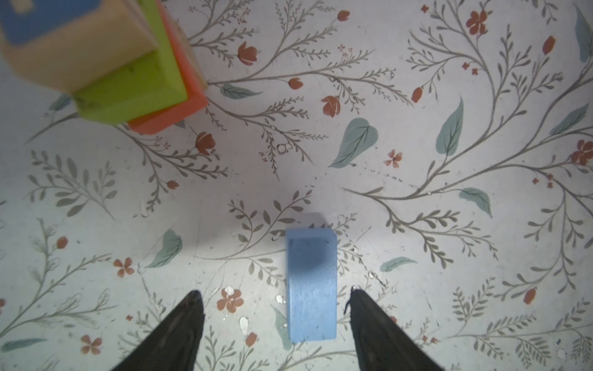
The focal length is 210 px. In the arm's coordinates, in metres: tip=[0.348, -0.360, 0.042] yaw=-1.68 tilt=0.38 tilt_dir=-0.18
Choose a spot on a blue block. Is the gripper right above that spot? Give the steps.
Blue block: pixel (311, 282)
Where the gripper would land: (276, 262)
Gap right in the image ≈ 0.020 m
Gap up in the image ≈ -0.005 m
Image right, in the arm's axes = (cos(yaw), sin(yaw)) = (cos(-1.68), sin(-1.68)) = (-0.109, -0.994)
Image up, in the arm's axes = (-sin(yaw), cos(yaw)) = (0.994, -0.109)
Move = gap right × image right + gap up × image up = 0.020 × (-0.109, -0.994) + (-0.005) × (0.994, -0.109) = (-0.007, -0.019) m
Target = tip + move = (0.348, -0.360) + (-0.007, -0.019) = (0.341, -0.379) m
Distance to move = √((-0.007)² + (-0.019)²) = 0.02025 m
Lined up (within 0.02 m)? 0.02025 ≥ 0.02, so no
